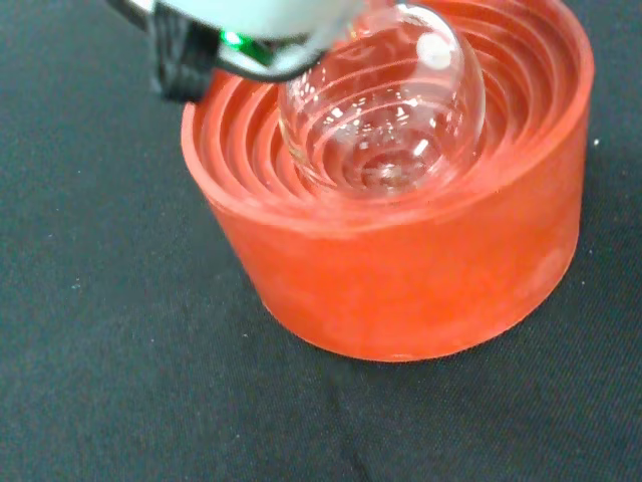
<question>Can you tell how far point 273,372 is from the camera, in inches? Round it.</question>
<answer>6 inches</answer>
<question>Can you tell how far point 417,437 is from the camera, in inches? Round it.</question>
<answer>5 inches</answer>
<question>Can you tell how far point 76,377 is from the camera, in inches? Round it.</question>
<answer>7 inches</answer>
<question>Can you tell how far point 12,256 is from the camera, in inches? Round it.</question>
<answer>8 inches</answer>
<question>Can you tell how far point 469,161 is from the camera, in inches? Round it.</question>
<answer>6 inches</answer>
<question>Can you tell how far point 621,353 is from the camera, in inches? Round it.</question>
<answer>6 inches</answer>
